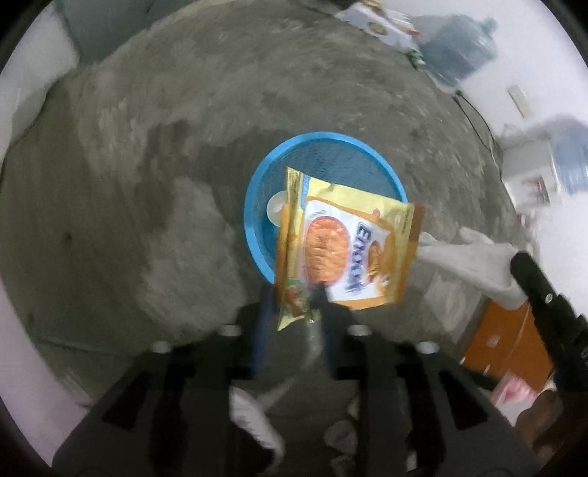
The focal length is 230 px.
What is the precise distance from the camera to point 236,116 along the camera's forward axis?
291 millimetres

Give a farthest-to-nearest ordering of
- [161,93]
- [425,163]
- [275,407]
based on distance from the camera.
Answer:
[425,163] → [275,407] → [161,93]

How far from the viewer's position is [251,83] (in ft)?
0.970

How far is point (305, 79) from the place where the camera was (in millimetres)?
319

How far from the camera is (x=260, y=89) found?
30.0 centimetres

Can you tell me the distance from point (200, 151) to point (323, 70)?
26.0cm

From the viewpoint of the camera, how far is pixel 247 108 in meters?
0.295

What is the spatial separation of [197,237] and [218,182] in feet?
0.264

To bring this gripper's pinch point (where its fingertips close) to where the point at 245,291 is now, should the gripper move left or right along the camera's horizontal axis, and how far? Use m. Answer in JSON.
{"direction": "left", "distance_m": 0.069}

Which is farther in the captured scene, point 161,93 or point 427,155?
point 427,155

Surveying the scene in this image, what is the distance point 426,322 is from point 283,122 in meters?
0.467

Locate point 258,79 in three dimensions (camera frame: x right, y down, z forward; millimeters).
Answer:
(-60, -246, 298)

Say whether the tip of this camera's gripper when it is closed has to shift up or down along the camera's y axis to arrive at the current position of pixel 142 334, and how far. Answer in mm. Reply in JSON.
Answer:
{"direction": "down", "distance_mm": 120}

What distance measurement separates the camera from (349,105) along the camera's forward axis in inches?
13.25

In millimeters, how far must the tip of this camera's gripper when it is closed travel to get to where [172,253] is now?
224

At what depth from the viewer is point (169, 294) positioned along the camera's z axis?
0.273m

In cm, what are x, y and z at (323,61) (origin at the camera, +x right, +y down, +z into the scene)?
(5.1, -32.0, 32.8)

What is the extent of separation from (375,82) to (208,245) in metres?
0.427

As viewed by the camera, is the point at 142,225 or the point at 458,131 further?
the point at 458,131

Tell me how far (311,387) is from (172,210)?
0.362m

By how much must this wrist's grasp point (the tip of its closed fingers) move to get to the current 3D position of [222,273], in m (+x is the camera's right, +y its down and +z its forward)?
(-0.100, 0.020, 0.163)

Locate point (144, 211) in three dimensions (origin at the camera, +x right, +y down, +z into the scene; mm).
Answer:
(-214, -31, 267)

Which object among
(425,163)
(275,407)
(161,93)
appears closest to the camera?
(161,93)

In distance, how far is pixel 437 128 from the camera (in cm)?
40.4

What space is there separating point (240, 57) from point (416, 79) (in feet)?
1.372

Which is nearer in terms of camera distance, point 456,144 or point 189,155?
point 189,155

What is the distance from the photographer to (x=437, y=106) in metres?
0.414
